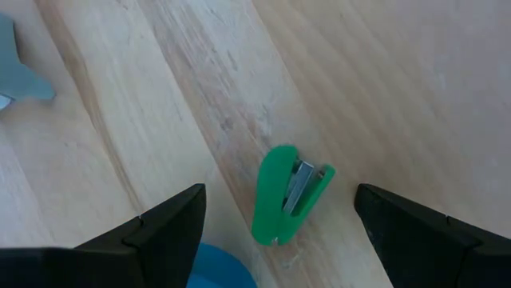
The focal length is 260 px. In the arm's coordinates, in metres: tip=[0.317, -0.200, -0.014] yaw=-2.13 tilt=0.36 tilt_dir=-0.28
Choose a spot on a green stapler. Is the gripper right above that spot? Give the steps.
Green stapler: at (287, 192)
Where the gripper would land: (281, 191)
Error right in the image ≈ 0.002 m
Error up in the image ≈ 0.002 m
Image right, in the arm's axes = (cos(yaw), sin(yaw)) = (cos(-2.13), sin(-2.13)) = (-0.531, -0.848)
Image up, in the arm's axes = (-sin(yaw), cos(yaw)) = (0.848, -0.531)
Move = error right * image right + error up * image up = 0.002 * (-0.531, -0.848) + 0.002 * (0.848, -0.531) = (0.001, -0.003) m
Target = tip + move = (0.317, -0.200) + (0.001, -0.003) = (0.318, -0.203) m
Length of the move = sqrt(0.001^2 + (-0.003)^2) = 0.003 m
Lined up (within 0.02 m)? 0.003 < 0.02, so yes
